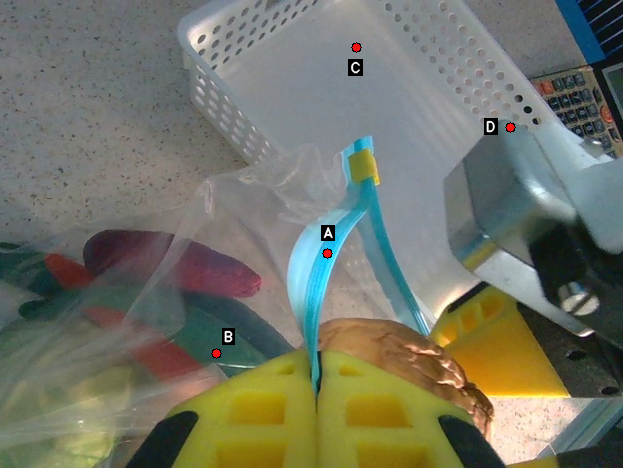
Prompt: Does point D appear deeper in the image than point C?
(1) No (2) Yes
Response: (1) No

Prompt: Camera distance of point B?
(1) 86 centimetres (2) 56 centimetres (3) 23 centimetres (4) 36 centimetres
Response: (3) 23 centimetres

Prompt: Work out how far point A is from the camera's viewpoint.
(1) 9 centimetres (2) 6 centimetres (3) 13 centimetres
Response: (1) 9 centimetres

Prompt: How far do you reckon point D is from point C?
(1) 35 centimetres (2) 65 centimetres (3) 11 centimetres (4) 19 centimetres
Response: (1) 35 centimetres

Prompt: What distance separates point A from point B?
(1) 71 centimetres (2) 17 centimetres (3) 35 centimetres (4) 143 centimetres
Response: (2) 17 centimetres

